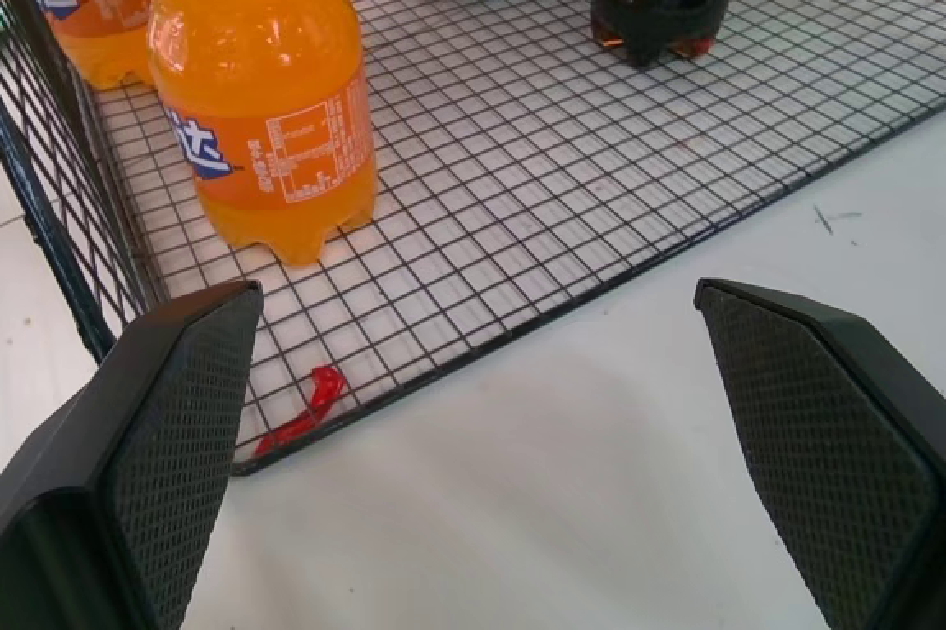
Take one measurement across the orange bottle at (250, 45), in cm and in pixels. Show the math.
Actual span: about 6.2 cm
Endpoints: (148, 63), (360, 27)
Span in the image = sqrt((360 - 148)^2 + (63 - 27)^2) = 215 px
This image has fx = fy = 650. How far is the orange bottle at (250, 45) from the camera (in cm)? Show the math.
Distance = focal length * actual span / span in the image = 650 * 6.2 / 215 = 18.7 cm
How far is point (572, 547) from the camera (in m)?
0.159
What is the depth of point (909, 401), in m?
0.065
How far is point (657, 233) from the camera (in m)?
0.227
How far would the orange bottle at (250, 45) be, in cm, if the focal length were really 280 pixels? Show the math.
Distance = focal length * actual span / span in the image = 280 * 6.2 / 215 = 8.1 cm
